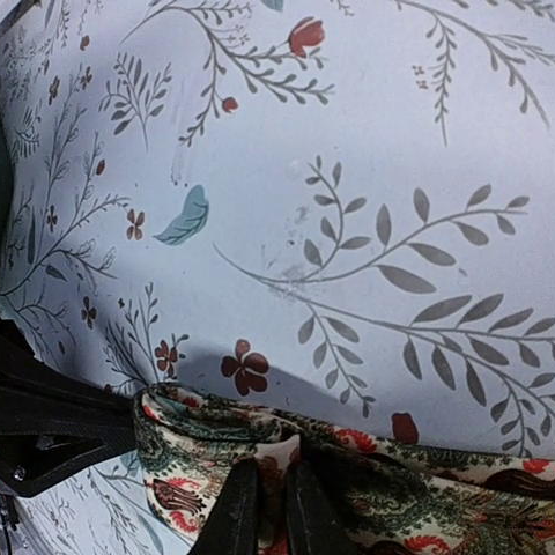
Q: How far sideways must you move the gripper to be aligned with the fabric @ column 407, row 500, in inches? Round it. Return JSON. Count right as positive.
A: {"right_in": 1}
